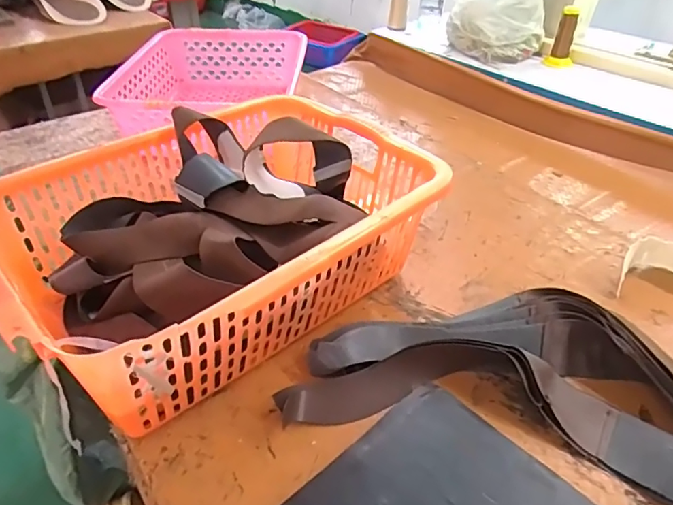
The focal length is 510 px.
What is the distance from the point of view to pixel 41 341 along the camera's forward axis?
36.6 cm

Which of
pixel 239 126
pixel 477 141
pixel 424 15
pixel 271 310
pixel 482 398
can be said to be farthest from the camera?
pixel 424 15

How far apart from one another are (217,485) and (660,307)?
21.32 inches

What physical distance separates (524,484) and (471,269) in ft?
0.986

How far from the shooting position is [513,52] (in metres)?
1.130

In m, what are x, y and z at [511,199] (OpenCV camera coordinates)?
(0.274, -0.083, 0.813)

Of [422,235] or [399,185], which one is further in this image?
[422,235]

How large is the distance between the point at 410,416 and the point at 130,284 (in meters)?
0.292

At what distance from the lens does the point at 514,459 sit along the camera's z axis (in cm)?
44.7

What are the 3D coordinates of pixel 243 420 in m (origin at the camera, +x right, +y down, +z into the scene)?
(-0.089, 0.161, 0.491)

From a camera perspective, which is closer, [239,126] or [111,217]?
[111,217]

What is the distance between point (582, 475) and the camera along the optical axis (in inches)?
17.81

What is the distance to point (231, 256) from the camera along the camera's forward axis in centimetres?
51.9

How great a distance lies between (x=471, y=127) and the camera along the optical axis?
41.37 inches

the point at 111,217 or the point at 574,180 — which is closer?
the point at 111,217

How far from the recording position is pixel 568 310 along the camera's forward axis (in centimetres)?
55.5

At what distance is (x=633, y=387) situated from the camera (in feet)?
1.713

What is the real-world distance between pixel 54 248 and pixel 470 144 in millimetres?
753

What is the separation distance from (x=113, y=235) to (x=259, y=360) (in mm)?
200

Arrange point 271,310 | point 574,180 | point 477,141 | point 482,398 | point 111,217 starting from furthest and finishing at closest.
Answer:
point 477,141, point 574,180, point 111,217, point 482,398, point 271,310

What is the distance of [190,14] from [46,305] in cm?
175.4

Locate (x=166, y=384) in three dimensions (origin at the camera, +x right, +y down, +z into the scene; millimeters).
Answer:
(-145, 113, 432)

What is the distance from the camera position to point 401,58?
1253mm
